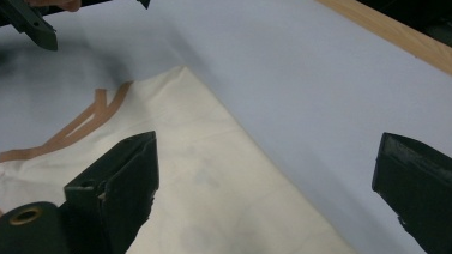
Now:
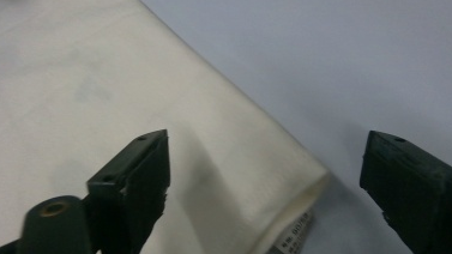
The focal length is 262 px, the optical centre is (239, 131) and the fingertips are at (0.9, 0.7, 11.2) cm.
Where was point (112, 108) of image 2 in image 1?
[219, 194]
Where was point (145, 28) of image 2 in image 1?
[242, 141]
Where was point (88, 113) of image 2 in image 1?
[203, 194]
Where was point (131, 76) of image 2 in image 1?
[232, 173]
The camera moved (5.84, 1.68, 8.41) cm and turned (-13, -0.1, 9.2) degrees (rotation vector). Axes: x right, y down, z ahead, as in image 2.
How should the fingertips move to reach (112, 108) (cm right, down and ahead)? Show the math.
Match in image 1: (219, 194)
Lens distortion: small
Corrected for the turn = (219, 194) rotated by (13, 0.1, -9.2) degrees = (225, 136)
Shift in x = 225 − 112 = 113 px
Pixels from centre = 225 − 239 = -14 px
Depth = (focal length × move right − pixels from centre × move ahead) ÷ shift = (262 × 5.84 − (-14) × 8.41) ÷ 113 = (1530.08 − (-117.74)) ÷ 113 = 1647.82 ÷ 113 = 14.6 cm
Right of the camera = (x − centre x) × depth ÷ focal length = (112 − 239) × 14.6 ÷ 262 = -7.1 cm
Down from the camera = (y − centre y) × depth ÷ focal length = (108 − 131) × 14.6 ÷ 262 = -1.3 cm
Offset = (right, down, depth) − fingertips = (-7.1, -1.3, 14.6) − (0.9, 0.7, 11.2) = (-8.0, -2.0, 3.4) cm
Between the fingers? no
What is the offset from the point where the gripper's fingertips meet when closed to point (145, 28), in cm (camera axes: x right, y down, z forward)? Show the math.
Match in image 1: (242, 141)
Lens distortion: small
Corrected for the turn = (242, 141) rotated by (13, 0.1, -9.2) degrees = (239, 81)
Shift in x = 239 − 145 = 94 px
Pixels from centre = 239 − 239 = 0 px
Depth = (focal length × move right − pixels from centre × move ahead) ÷ shift = (262 × 5.84 − 0 × 8.41) ÷ 94 = (1530.08 − 0) ÷ 94 = 1530.08 ÷ 94 = 16.3 cm
Right of the camera = (x − centre x) × depth ÷ focal length = (145 − 239) × 16.3 ÷ 262 = -5.8 cm
Down from the camera = (y − centre y) × depth ÷ focal length = (28 − 131) × 16.3 ÷ 262 = -6.4 cm
Offset = (right, down, depth) − fingertips = (-5.8, -6.4, 16.3) − (0.9, 0.7, 11.2) = (-6.7, -7.1, 5.1) cm
Between the fingers? no
